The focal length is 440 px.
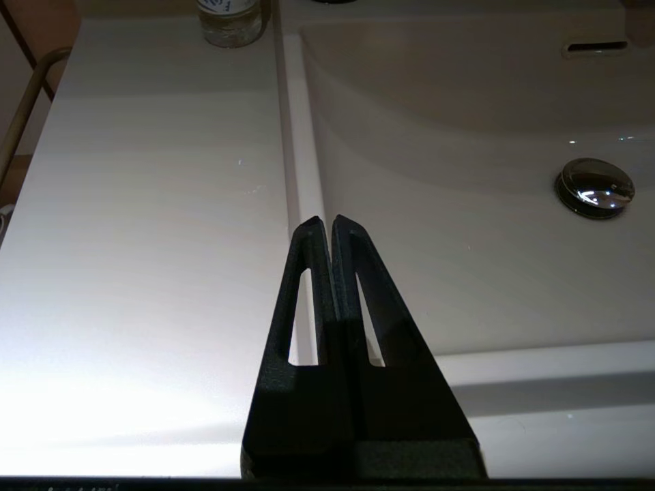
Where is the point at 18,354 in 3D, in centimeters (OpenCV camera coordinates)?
(-19.7, 7.0, 26.2)

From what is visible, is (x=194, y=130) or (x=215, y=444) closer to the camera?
(x=215, y=444)

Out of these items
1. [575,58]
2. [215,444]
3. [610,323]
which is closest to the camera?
[215,444]

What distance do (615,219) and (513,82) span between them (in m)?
0.166

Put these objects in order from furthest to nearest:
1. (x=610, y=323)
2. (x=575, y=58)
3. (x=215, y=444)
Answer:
1. (x=575, y=58)
2. (x=610, y=323)
3. (x=215, y=444)

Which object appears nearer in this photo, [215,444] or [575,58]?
[215,444]

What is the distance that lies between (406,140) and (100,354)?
0.348 m

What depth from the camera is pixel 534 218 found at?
0.434m

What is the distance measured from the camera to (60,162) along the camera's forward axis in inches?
13.98

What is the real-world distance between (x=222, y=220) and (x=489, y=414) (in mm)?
224

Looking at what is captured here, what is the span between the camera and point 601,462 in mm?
258

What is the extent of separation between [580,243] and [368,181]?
0.199 meters

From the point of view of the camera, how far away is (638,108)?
0.485m

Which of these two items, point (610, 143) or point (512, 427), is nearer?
point (512, 427)

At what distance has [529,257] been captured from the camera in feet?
1.328

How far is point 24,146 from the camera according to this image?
1.347 feet

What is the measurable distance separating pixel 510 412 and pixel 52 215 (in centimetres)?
34.8

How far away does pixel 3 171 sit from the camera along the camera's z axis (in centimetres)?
36.2

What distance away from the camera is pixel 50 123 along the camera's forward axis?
38.1 centimetres

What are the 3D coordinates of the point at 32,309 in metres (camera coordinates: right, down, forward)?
(-0.200, 0.044, 0.280)

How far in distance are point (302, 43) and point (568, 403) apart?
1.132ft

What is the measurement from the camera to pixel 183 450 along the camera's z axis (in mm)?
237

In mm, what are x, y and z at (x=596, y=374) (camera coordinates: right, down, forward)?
(142, 69, 246)
